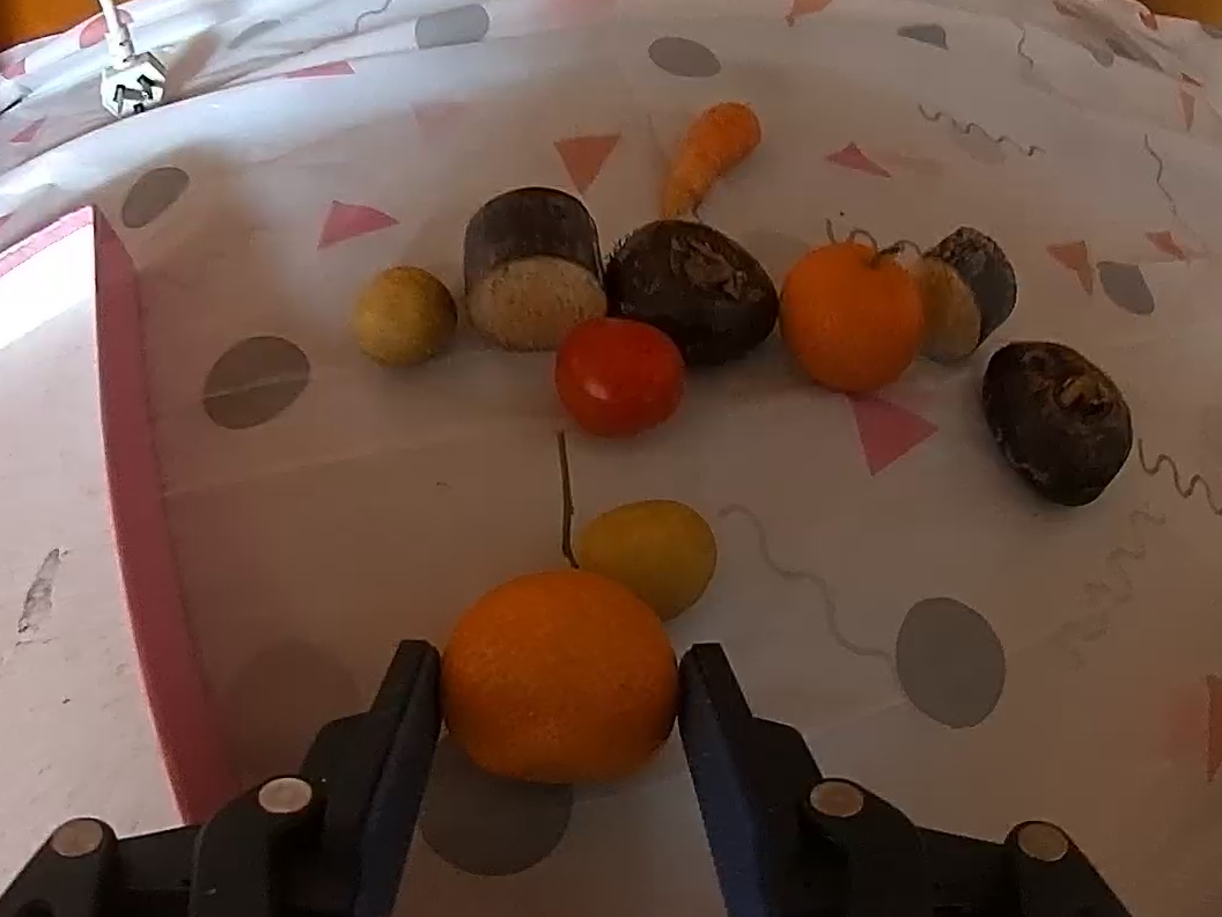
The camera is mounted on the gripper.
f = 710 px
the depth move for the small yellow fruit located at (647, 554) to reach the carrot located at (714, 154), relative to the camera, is farther
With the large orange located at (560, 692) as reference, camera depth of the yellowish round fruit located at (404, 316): farther.
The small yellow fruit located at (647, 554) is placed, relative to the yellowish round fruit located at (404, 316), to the right in this shot.
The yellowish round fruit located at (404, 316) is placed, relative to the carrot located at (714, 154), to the left in this shot.
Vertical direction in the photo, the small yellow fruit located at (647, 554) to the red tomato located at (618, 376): up.
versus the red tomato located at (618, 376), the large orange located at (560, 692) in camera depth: closer
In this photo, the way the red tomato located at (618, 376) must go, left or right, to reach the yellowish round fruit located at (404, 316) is left.
